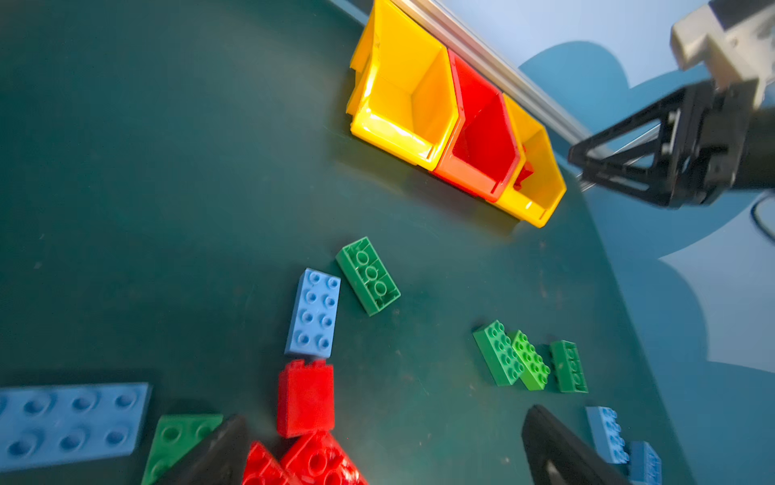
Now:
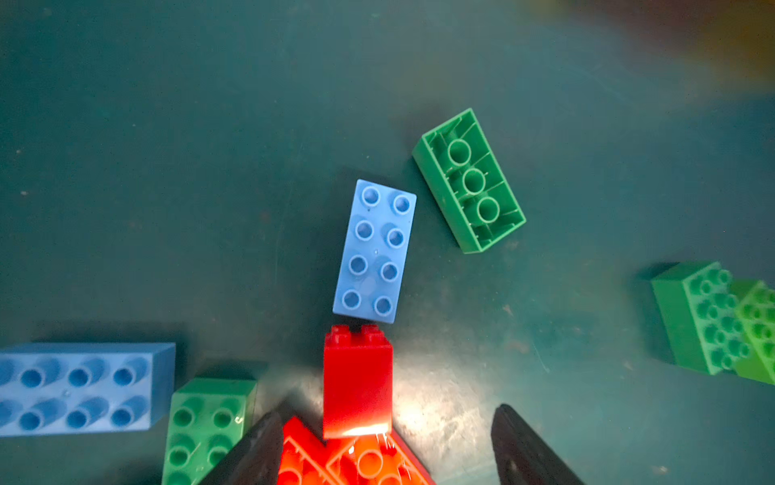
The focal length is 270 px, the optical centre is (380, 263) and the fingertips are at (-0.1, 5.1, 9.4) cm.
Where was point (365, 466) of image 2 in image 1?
[313, 466]
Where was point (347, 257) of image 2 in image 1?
[300, 313]
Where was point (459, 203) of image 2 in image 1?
[365, 284]
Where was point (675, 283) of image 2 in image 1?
[482, 331]
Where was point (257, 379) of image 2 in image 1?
[221, 412]
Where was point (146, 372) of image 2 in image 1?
[141, 400]
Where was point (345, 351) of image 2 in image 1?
[300, 372]
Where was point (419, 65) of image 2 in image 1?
[336, 214]
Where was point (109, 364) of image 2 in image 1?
[105, 395]
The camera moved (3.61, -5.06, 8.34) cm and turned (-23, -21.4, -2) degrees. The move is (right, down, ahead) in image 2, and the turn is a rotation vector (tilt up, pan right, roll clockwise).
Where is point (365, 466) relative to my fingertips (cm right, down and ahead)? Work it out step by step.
Match in image 1: (313, 466)
Lens distortion: small
With the camera's turn undone = (313, 466) rotated by (23, 21.4, 2) degrees = (415, 327)
Shift in y = 327 - 466 = -139 px
Pixels from centre = 327 - 263 = 64 px
Depth = (focal length * move down - pixels from centre * move ahead) / shift = (270 * (-5.06) - 64 * 8.34) / (-139) = (-1366.2 - 533.76) / (-139) = -1899.96 / (-139) = 13.7 cm
Right of the camera: about -0.7 cm
Down from the camera: about 9.5 cm
Offset = (right, down, depth) - fingertips = (-0.7, 9.5, 13.7) - (-0.1, 5.1, 9.4) = (-0.6, 4.4, 4.3) cm
Between the fingers? no
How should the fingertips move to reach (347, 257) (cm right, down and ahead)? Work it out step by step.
Match in image 1: (300, 313)
Lens distortion: small
With the camera's turn undone = (300, 313) rotated by (23, 21.4, 2) degrees = (404, 201)
Shift in x = 404 - 347 = 57 px
Pixels from centre = 404 - 380 = 24 px
Depth = (focal length * move right - pixels from centre * move ahead) / shift = (270 * 3.61 - 24 * 8.34) / 57 = (974.7 - 200.16) / 57 = 774.54 / 57 = 13.6 cm
Right of the camera = (x - centre x) * depth / focal length = (347 - 380) * 13.6 / 270 = -1.7 cm
Down from the camera = (y - centre y) * depth / focal length = (257 - 263) * 13.6 / 270 = -0.3 cm
Offset = (right, down, depth) - fingertips = (-1.7, -0.3, 13.6) - (-0.1, 5.1, 9.4) = (-1.6, -5.4, 4.2) cm
Between the fingers? no
